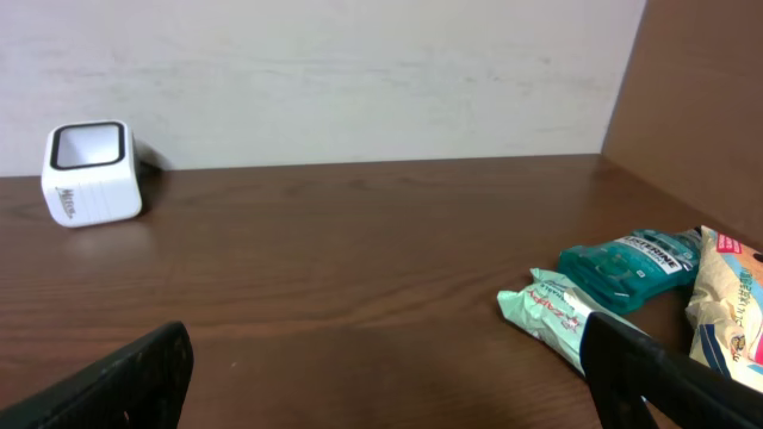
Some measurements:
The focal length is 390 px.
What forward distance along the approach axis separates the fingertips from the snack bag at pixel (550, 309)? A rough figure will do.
That'd be 18 centimeters.
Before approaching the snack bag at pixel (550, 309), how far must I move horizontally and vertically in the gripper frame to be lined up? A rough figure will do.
The gripper should go 14 centimeters to the right and 13 centimeters down.
